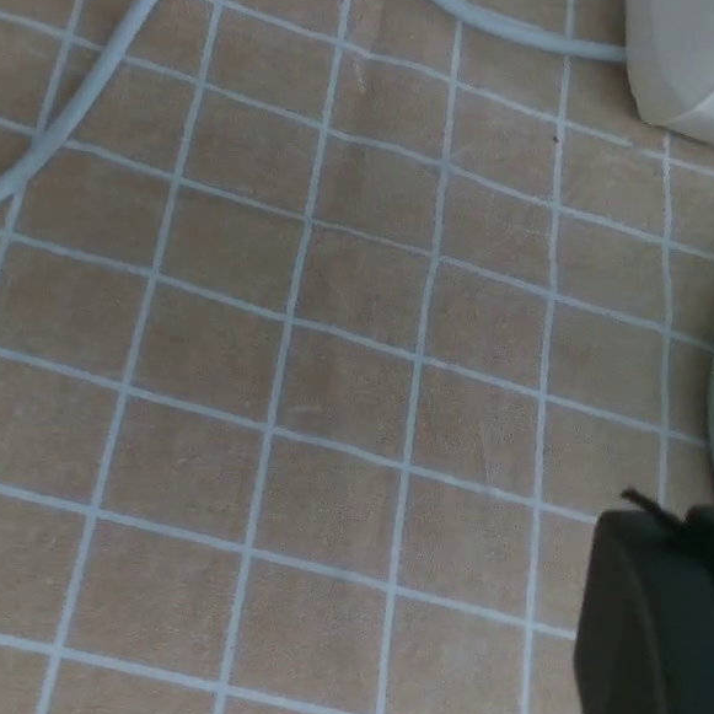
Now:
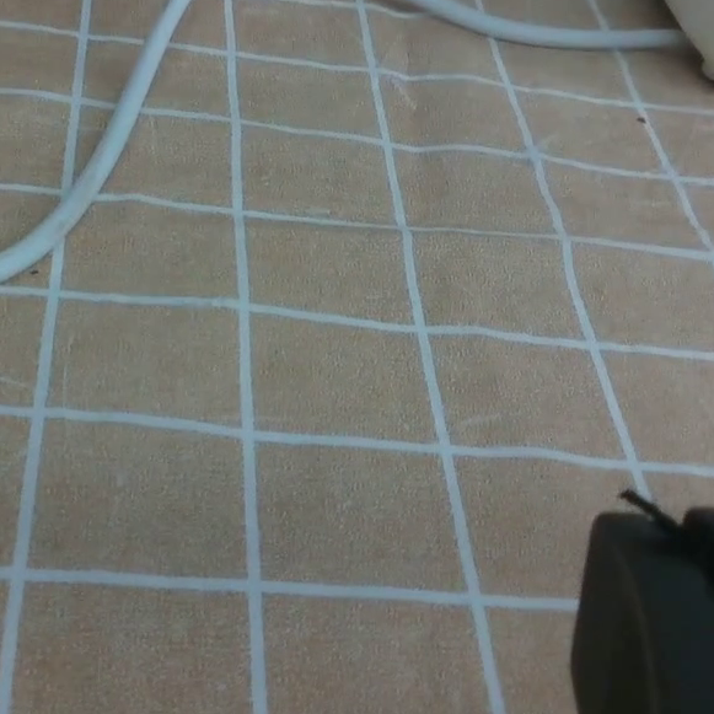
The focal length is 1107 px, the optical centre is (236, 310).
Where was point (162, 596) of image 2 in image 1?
[26, 507]
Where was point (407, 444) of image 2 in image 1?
[242, 419]
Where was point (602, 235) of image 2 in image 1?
[470, 256]
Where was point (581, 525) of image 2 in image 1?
[345, 509]
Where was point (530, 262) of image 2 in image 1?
[399, 272]
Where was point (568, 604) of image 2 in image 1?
[311, 564]
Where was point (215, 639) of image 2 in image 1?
[54, 545]
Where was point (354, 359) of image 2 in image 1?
[225, 338]
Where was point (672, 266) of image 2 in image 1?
[515, 296]
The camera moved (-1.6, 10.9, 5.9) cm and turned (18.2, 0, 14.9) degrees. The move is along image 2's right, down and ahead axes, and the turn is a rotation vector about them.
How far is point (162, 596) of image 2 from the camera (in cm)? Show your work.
Match in image 1: (26, 507)
Lens distortion: small
Corrected for the turn = (26, 507) rotated by (-18.2, 0, -14.9) degrees = (114, 958)
Shift in y = 958 - 596 = 362 px
Pixels from centre = 958 - 310 = 648 px
Depth = (focal length × move down - pixels from centre × move ahead) / shift = (1107 × 10.9 - 648 × 5.9) / 362 = (12066.3 - 3823.2) / 362 = 8243.1 / 362 = 22.8 cm
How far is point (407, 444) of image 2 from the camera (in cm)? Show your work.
Match in image 1: (242, 419)
Lens distortion: small
Corrected for the turn = (242, 419) rotated by (-18.2, 0, -14.9) degrees = (321, 789)
Shift in y = 789 - 444 = 345 px
Pixels from centre = 789 - 310 = 479 px
Depth = (focal length × move down - pixels from centre × move ahead) / shift = (1107 × 10.9 - 479 × 5.9) / 345 = (12066.3 - 2826.1) / 345 = 9240.2 / 345 = 26.8 cm
